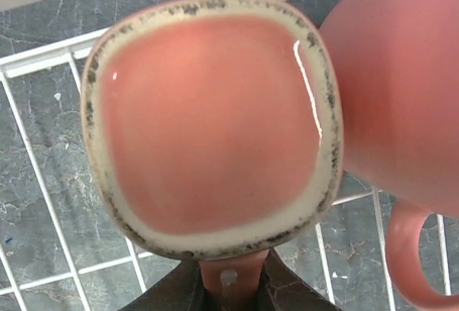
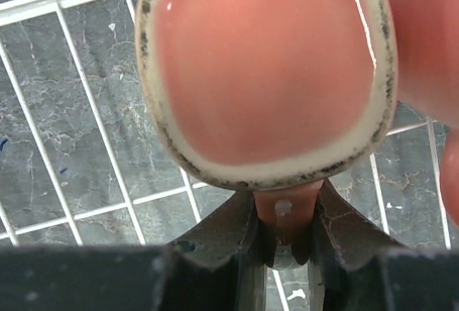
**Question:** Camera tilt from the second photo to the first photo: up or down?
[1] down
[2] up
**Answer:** 2

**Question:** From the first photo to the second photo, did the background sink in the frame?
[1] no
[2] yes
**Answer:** 1

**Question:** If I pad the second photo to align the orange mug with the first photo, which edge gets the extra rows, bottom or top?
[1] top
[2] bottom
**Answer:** 1

